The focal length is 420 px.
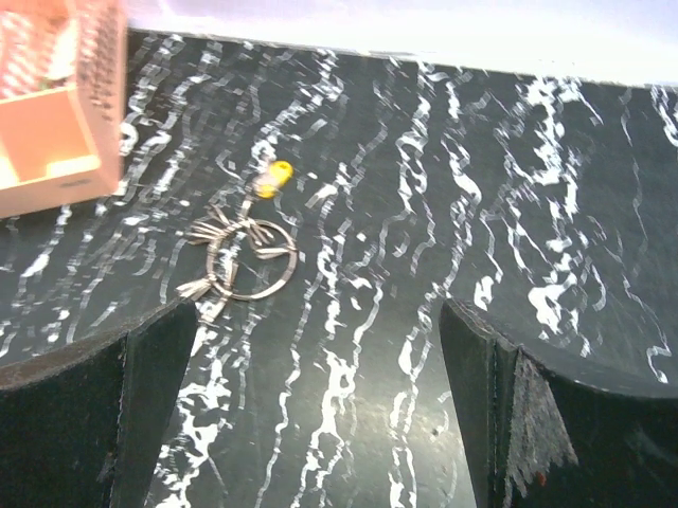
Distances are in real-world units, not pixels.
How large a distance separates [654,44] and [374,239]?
0.391 meters

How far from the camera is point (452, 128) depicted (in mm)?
453

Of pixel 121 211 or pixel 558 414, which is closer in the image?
pixel 558 414

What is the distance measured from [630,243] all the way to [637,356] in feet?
0.347

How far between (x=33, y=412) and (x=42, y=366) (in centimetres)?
1.4

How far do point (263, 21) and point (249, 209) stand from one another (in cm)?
28.8

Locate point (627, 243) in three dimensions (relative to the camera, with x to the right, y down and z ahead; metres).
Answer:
(0.263, -0.013, 0.377)

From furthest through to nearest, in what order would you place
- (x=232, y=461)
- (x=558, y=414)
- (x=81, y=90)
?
1. (x=81, y=90)
2. (x=232, y=461)
3. (x=558, y=414)

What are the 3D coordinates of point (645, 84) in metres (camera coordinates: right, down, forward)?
(0.344, -0.196, 0.464)

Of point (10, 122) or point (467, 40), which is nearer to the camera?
point (10, 122)

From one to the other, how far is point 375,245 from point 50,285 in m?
0.316

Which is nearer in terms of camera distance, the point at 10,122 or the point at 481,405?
the point at 481,405

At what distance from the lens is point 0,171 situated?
432 mm

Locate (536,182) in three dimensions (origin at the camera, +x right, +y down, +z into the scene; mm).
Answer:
(196, -75, 414)

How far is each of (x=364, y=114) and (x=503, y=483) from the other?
433 mm

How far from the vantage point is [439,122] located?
1.506ft

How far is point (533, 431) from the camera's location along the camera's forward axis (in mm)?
83

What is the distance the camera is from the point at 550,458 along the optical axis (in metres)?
0.077

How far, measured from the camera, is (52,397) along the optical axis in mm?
76

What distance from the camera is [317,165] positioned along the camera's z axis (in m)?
0.443

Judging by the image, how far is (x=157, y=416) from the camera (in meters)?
0.117

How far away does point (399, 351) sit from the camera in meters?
0.347

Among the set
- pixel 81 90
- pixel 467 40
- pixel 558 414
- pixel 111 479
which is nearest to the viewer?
pixel 558 414
